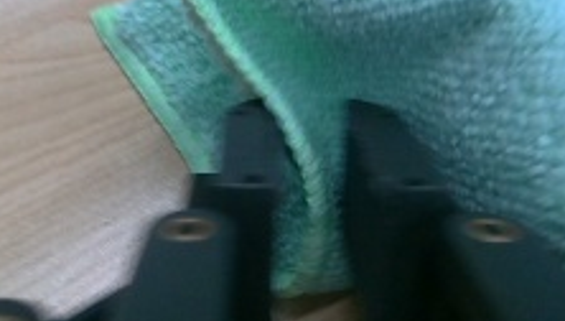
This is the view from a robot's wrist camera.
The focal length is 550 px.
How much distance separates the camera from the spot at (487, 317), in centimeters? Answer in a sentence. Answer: Along the camera's viewing axis, the spot at (487, 317) is 6.2 centimeters out.
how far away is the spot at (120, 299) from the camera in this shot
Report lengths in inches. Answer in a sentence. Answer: The range from the camera to the spot at (120, 299) is 2.5 inches.
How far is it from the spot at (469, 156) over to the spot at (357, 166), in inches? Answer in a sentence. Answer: Going straight from the spot at (469, 156) to the spot at (357, 166) covers 0.8 inches.
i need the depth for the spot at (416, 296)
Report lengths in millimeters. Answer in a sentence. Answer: The depth of the spot at (416, 296) is 80 millimeters.
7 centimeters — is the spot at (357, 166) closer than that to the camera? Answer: No
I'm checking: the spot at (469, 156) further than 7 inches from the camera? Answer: No
